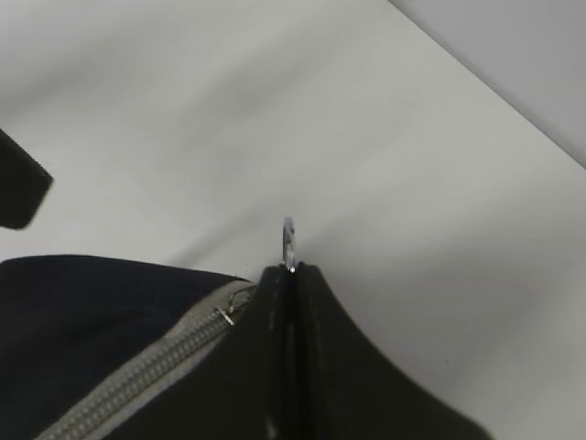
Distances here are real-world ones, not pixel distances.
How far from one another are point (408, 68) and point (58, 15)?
363 millimetres

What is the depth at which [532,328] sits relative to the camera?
28.9 centimetres

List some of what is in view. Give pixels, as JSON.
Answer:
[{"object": "metal zipper ring", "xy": [287, 241]}]

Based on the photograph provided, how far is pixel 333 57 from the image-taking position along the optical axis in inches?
16.04

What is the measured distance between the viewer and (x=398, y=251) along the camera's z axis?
31.9 cm

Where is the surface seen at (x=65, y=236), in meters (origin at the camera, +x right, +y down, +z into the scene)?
(-0.183, 0.026, 0.360)

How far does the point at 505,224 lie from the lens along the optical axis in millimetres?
323

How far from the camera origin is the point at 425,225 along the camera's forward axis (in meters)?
0.327

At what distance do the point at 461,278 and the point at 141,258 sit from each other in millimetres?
234

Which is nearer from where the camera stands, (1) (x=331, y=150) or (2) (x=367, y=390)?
(2) (x=367, y=390)

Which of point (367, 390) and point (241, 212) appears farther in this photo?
point (241, 212)

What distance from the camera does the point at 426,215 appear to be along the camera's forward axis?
33.1 cm

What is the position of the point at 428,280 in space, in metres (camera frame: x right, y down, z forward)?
(0.091, 0.053, 0.307)

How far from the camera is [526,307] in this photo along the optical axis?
29.5cm

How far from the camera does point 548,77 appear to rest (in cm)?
33.4

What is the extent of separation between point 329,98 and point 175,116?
0.136 m

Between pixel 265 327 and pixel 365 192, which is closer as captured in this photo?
pixel 265 327
